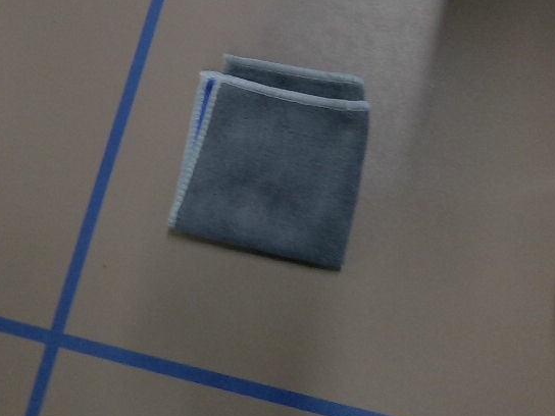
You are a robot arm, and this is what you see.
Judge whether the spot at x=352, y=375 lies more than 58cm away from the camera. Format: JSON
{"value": false}

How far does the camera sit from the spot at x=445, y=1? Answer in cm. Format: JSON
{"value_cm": 34.9}

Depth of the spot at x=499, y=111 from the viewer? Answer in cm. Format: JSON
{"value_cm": 33.6}

